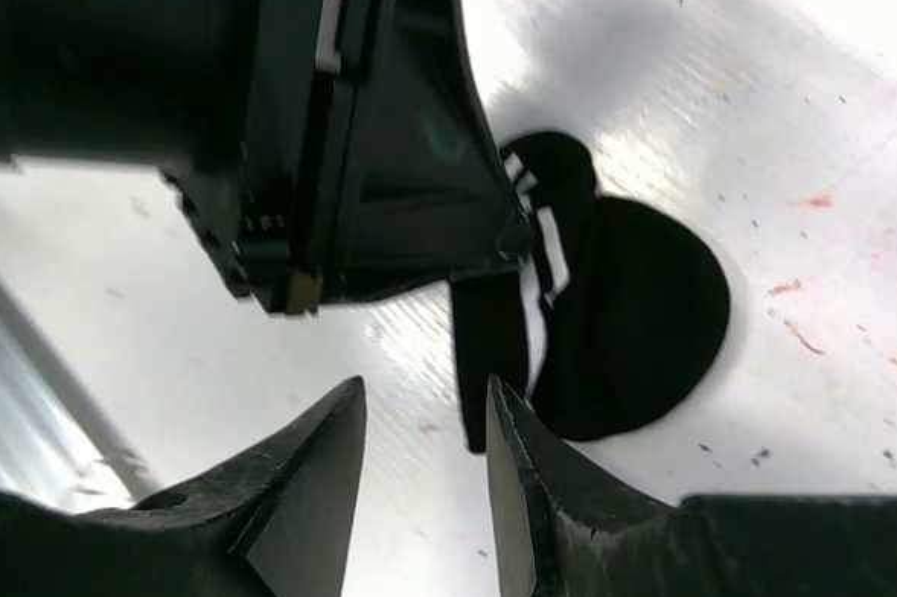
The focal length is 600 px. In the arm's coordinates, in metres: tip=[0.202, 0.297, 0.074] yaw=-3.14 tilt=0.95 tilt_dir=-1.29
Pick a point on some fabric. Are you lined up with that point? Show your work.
Fabric: at (606, 328)
Going straight down, the gripper lands at: (496, 378)
Error right in the picture ≈ 0.038 m
Error up in the picture ≈ 0.017 m
Picture right, in the arm's axes = (cos(yaw), sin(yaw)) = (cos(-3.14), sin(-3.14)) = (-1.000, -0.002)
Picture up, in the arm's axes = (-sin(yaw), cos(yaw)) = (0.002, -1.000)
Move = error right × picture right + error up × picture up = 0.038 × (-1.000, -0.002) + 0.017 × (0.002, -1.000) = (-0.038, -0.017) m
New position = tip + move = (0.202, 0.297) + (-0.038, -0.017) = (0.164, 0.280) m
Length of the move = √((-0.038)² + (-0.017)²) = 0.042 m
Lined up (within 0.02 m)? 0.042 ≥ 0.02, so no
